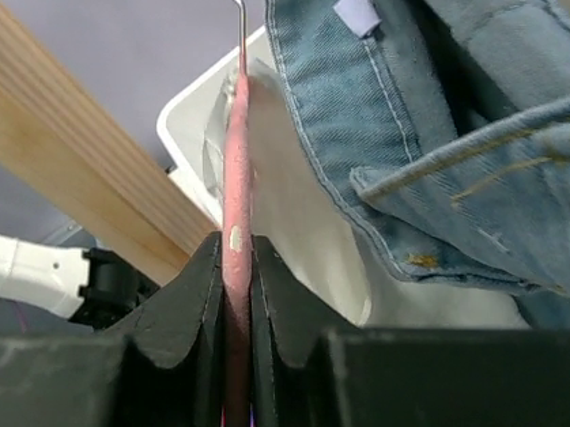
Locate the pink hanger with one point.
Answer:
(238, 172)

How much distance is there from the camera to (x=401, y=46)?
21.7 centimetres

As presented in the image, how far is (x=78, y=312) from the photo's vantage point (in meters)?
0.598

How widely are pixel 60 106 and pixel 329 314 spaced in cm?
10.0

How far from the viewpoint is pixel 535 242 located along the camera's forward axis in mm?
107

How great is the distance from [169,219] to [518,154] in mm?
120

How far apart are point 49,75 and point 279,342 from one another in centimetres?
11.5

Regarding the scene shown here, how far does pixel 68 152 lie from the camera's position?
14.2 cm

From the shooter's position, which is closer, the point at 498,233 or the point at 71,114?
the point at 498,233

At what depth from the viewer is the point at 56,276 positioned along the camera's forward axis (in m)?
0.569

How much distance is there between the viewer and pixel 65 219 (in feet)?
2.944

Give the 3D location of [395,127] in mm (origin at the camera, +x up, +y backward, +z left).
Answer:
(34, -209, -42)

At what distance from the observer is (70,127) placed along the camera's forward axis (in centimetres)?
14.5

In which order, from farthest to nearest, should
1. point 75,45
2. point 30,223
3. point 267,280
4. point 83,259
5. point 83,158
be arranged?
point 30,223
point 75,45
point 83,259
point 83,158
point 267,280

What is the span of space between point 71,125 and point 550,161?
0.389ft

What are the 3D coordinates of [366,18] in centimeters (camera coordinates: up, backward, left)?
(8.2, -22.2, -3.4)

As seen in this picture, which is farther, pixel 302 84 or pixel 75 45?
pixel 75 45

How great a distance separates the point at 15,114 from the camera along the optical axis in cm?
12.8
